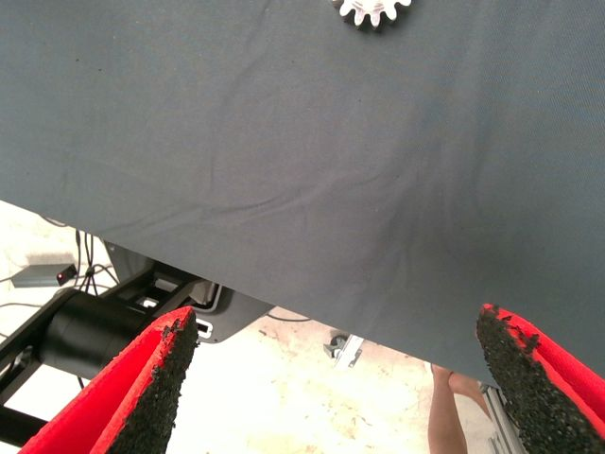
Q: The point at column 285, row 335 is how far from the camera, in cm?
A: 142.8 centimeters
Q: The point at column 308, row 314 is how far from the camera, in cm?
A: 32.2 centimeters
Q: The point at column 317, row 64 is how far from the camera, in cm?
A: 24.3 centimeters
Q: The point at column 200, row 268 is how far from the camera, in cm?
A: 31.2 centimeters
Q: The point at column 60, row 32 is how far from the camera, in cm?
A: 24.8 centimeters
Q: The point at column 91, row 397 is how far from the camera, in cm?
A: 6.7 centimeters
